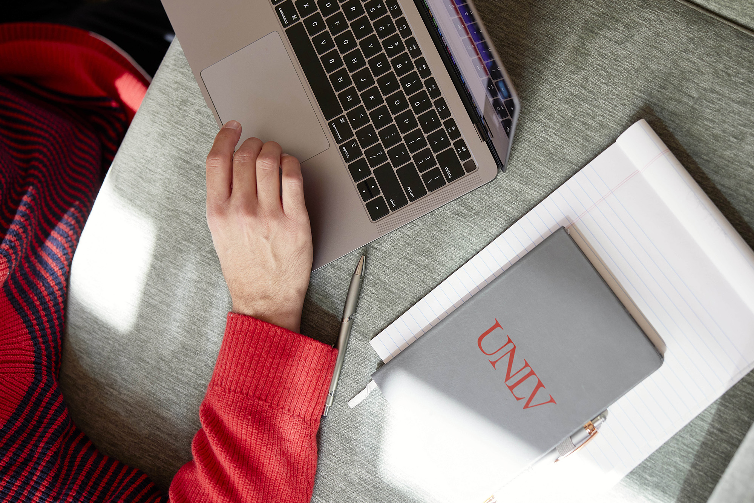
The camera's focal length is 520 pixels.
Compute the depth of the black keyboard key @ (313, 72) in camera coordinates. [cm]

49 centimetres.

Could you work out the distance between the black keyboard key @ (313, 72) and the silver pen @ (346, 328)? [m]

0.24 metres.

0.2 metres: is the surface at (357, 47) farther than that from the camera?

Yep.

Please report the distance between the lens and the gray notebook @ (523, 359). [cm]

43 centimetres.

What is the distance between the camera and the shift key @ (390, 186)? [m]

0.47 metres.

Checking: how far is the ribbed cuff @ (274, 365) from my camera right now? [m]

0.48 metres.

